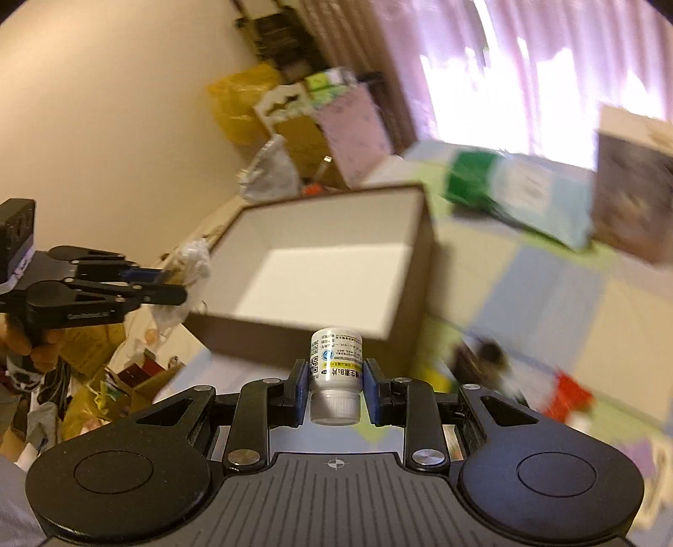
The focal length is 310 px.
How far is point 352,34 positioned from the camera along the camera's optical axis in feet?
4.55

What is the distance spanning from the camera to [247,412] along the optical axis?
76 mm

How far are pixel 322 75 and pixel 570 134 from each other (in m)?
1.21

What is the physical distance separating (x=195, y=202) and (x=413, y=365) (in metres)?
1.61

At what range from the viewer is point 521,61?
3.009 ft

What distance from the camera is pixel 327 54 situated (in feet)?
5.29

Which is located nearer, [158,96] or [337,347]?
[337,347]

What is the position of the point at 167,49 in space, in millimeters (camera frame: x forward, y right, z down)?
(1081, -867, -1249)

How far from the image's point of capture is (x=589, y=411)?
9.04 inches

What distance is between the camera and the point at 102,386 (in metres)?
0.72

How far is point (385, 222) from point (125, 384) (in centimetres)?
86.8

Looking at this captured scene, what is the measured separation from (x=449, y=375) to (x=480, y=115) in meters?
1.48

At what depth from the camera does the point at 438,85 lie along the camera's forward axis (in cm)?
129.0

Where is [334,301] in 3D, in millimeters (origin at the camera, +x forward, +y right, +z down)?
(474, -1, 14)

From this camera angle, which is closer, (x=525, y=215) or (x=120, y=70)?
(x=525, y=215)

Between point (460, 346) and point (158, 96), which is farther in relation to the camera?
point (158, 96)

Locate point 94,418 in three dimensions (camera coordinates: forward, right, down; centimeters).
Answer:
(72.9, -77.6, 40.7)

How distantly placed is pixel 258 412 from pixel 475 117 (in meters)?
1.69

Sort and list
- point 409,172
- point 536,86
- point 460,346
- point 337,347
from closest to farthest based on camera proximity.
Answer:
point 337,347 < point 460,346 < point 409,172 < point 536,86

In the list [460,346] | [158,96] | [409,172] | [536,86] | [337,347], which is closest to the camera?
[337,347]

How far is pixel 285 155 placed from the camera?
1.19 metres

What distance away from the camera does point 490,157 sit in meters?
0.45

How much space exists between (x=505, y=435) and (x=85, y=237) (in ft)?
5.87
